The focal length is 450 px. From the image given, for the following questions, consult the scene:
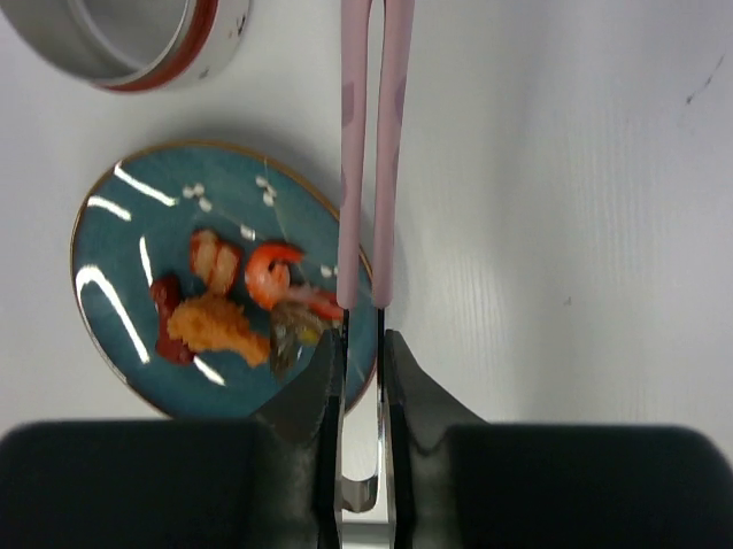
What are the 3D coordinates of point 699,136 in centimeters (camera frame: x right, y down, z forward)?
(16.9, -7.0, 22.5)

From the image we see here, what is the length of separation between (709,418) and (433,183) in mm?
230

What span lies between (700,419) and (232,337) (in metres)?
0.30

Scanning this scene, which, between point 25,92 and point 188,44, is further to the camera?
point 25,92

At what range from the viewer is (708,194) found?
0.768 feet

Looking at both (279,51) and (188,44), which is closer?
(188,44)

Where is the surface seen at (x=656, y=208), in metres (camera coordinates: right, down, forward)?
(0.158, -0.036, 0.241)

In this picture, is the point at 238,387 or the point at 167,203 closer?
the point at 167,203

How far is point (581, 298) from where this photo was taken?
0.27 metres

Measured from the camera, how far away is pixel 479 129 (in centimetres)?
24.5

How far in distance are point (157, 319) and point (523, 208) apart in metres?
0.26

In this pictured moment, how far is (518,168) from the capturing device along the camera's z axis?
24.8cm

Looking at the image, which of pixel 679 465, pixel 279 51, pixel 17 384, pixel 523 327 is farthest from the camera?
pixel 17 384

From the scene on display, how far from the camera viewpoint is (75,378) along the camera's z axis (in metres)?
0.38

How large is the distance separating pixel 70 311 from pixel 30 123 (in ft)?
0.46

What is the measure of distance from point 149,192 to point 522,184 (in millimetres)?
223

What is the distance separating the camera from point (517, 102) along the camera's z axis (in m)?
0.24

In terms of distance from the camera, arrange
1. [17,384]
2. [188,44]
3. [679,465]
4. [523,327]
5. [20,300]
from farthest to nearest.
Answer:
[17,384] > [20,300] > [523,327] > [188,44] > [679,465]

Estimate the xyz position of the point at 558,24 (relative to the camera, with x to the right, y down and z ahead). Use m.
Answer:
(0.095, -0.123, 0.220)

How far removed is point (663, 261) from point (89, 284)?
36.3cm

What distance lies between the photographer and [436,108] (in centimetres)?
24.6

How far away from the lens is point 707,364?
0.876 ft

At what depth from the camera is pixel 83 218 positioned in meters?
0.28
